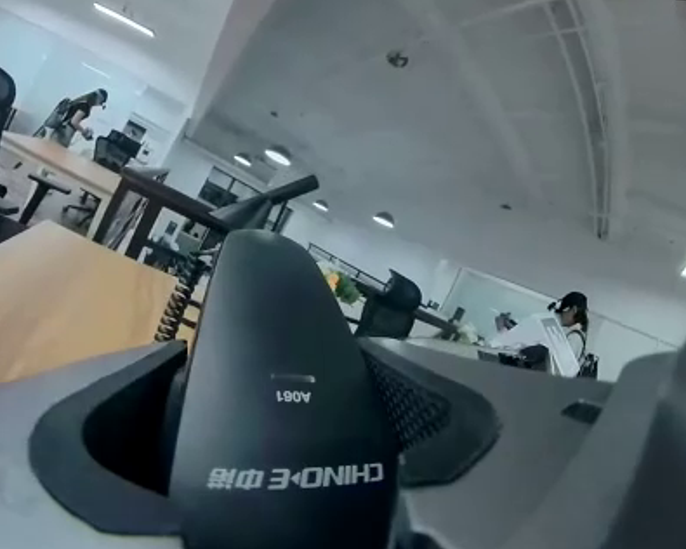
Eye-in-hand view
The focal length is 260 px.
In camera coordinates, pixel x=362, y=63 has a depth of 2.68 m.
From the look of it, pixel x=118, y=153 is 2.09 m from the camera.
When pixel x=381, y=39 and pixel x=303, y=54 are compared by distance to the camera, the closer is pixel x=381, y=39.
The actual distance between pixel x=381, y=39 and pixel x=410, y=79 is close to 0.64 m.
Relative to the camera, pixel x=417, y=49 sits at a depth of 2.28 m.
The z-distance from the camera to pixel x=410, y=79 is 2.73 m.
From where the picture was taken, pixel x=226, y=59 is about 1.61 m away.
